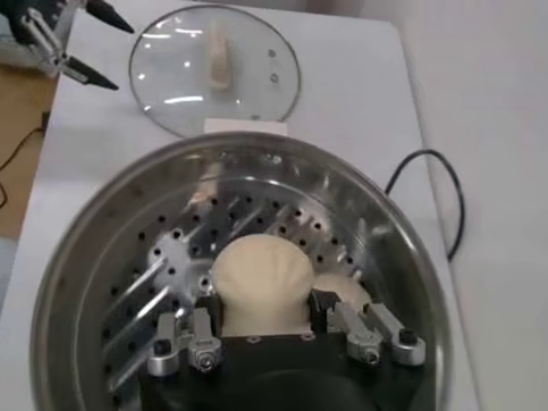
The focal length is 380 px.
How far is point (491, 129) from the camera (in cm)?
47.6
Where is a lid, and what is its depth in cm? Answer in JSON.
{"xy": [213, 63], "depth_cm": 57.5}
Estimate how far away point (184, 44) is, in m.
0.617
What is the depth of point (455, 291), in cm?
52.6
